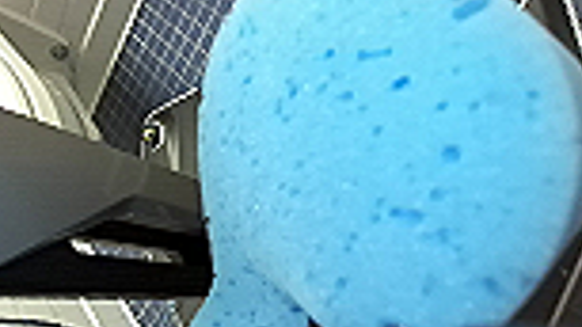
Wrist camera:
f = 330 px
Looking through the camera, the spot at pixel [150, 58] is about 103.8 centimeters away.
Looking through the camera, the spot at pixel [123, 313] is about 101.7 centimeters away.
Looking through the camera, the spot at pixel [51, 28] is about 95.6 centimeters away.
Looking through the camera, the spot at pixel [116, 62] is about 112.6 centimeters away.
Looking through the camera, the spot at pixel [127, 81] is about 109.2 centimeters away.
